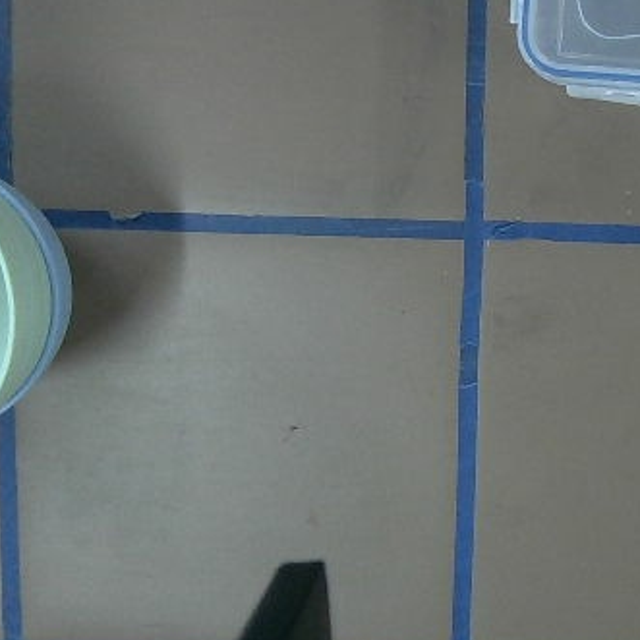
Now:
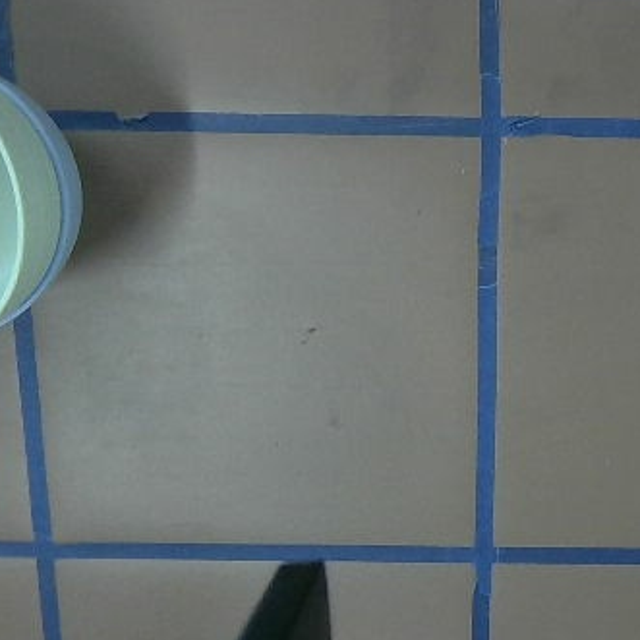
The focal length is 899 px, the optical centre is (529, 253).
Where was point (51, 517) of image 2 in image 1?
[22, 616]
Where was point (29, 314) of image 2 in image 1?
[14, 410]
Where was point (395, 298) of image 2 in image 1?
[377, 397]
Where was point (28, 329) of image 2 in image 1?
[10, 426]
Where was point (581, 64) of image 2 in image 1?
[561, 172]
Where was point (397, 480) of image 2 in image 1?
[374, 581]
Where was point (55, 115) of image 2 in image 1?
[49, 213]
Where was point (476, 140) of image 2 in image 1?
[459, 242]
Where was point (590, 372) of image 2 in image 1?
[569, 472]
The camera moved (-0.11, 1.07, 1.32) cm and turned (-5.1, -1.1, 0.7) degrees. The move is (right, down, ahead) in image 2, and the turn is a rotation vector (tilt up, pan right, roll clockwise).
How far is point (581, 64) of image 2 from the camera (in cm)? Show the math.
Match in image 1: (561, 172)
Lens distortion: small
With the camera's turn undone = (561, 172) rotated by (5.1, 1.1, -0.7) degrees = (577, 90)
Disparity in y = 90 − 64 = 26 px
Pixels from centre = 90 − 253 = -163 px
Depth = (focal length × move down − pixels from centre × move ahead) / disparity = (899 × 1.07 − (-163) × 1.32) / 26 = (961.93 − (-215.16)) / 26 = 1177.09 / 26 = 45.3 cm
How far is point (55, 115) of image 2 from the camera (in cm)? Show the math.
Match in image 1: (49, 213)
Lens distortion: small
With the camera's turn undone = (49, 213) rotated by (5.1, 1.1, -0.7) degrees = (66, 139)
Disparity in y = 139 − 115 = 24 px
Pixels from centre = 139 − 253 = -114 px
Depth = (focal length × move down − pixels from centre × move ahead) / disparity = (899 × 1.07 − (-114) × 1.32) / 24 = (961.93 − (-150.48)) / 24 = 1112.41 / 24 = 46.4 cm
